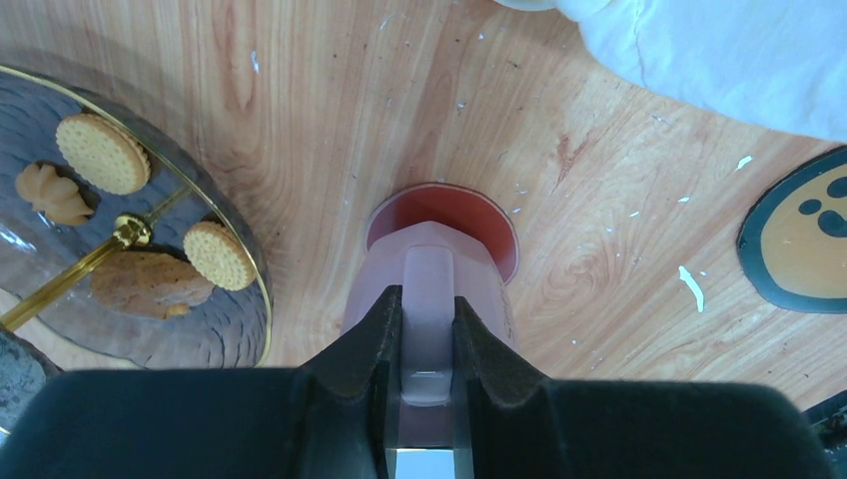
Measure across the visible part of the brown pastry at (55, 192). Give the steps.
Physical size: about 2.7 cm
Edges: (43, 211), (67, 177)
Size in pixels = sqrt((67 - 43)^2 + (211 - 177)^2) = 42 px
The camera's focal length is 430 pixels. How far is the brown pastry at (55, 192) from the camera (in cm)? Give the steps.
Depth = focal length * physical size / size in pixels = 430 * 2.7 / 42 = 27.6 cm
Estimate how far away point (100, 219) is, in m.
0.289
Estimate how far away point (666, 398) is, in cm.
3.3
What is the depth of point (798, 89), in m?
0.083
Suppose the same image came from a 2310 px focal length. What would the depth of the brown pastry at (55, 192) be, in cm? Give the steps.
Depth = focal length * physical size / size in pixels = 2310 * 2.7 / 42 = 148.5 cm
